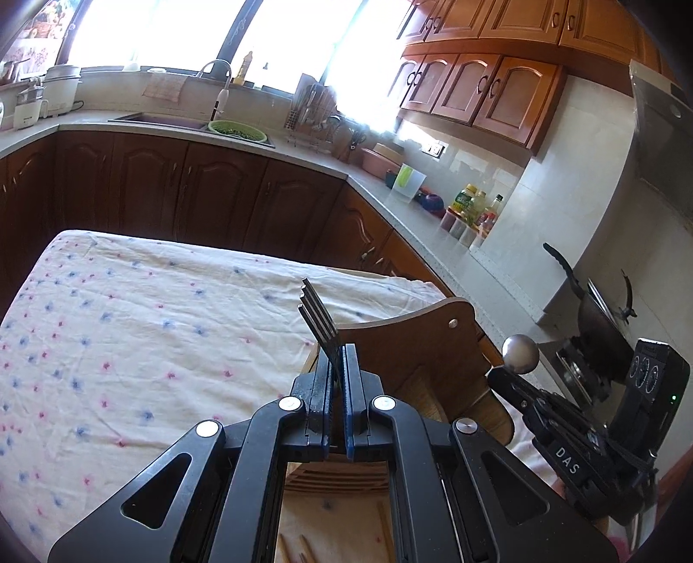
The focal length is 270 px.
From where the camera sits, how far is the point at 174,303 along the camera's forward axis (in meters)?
0.276

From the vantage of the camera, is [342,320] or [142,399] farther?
[342,320]

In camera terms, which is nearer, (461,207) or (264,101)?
(461,207)

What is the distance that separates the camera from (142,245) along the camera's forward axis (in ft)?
1.024

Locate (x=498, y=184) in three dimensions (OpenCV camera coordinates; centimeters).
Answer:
(75.9, -46.0, 99.5)

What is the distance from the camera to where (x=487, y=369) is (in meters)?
0.172

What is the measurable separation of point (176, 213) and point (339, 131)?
3.198 ft

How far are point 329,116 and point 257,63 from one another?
1.926ft

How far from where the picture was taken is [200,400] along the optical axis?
204mm

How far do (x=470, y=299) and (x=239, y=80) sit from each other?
1.544m

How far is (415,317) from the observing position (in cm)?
14.4

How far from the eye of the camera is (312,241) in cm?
130.3

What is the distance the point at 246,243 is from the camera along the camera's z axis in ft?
3.960

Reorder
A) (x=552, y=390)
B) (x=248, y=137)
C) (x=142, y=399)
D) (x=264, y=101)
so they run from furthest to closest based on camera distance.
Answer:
(x=264, y=101) > (x=248, y=137) > (x=552, y=390) > (x=142, y=399)

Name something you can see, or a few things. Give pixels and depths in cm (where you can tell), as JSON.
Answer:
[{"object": "wok", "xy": [602, 320]}, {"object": "metal fork", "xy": [318, 316], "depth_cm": 10.5}, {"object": "white flowered cloth", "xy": [130, 329], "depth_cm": 22.0}, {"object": "wooden utensil holder", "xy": [416, 342], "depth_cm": 15.1}, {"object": "spoon", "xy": [519, 351], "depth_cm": 16.5}]

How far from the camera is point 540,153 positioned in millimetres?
622

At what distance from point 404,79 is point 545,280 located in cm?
139.2

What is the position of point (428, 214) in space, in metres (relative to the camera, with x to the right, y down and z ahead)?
(0.446, -0.330, 1.169)
